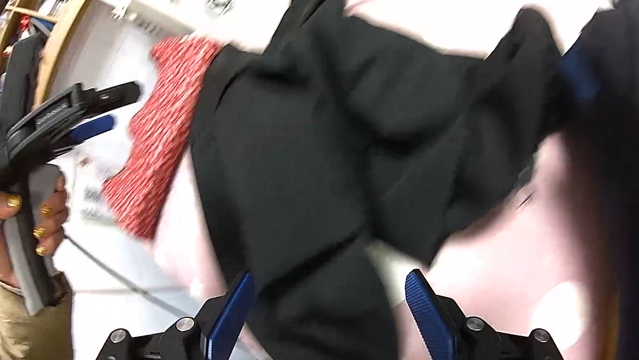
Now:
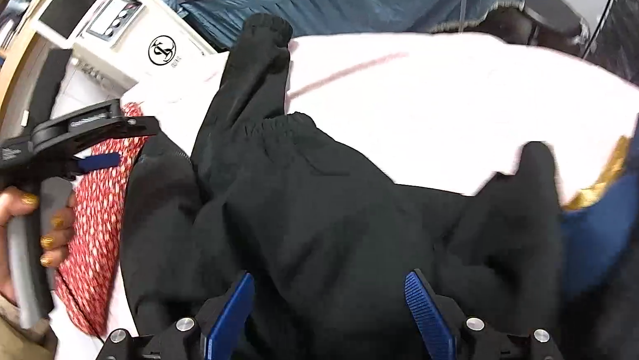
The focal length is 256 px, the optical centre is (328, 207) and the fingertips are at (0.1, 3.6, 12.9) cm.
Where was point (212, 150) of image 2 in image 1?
[286, 42]
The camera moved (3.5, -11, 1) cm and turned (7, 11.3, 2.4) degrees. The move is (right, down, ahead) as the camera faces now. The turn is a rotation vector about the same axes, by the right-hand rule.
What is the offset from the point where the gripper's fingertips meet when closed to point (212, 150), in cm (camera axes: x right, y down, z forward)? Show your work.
In image 1: (286, 42)
Lens distortion: too large to triangulate
Estimated depth ≈ 30.2 cm
Right of the camera ≈ -15.0 cm
Down from the camera ≈ -7.3 cm
Offset = (right, down, depth) − fingertips = (-15.0, -7.3, 30.2) − (0.1, 3.6, 12.9) = (-15.1, -10.9, 17.3) cm
Between the fingers? no
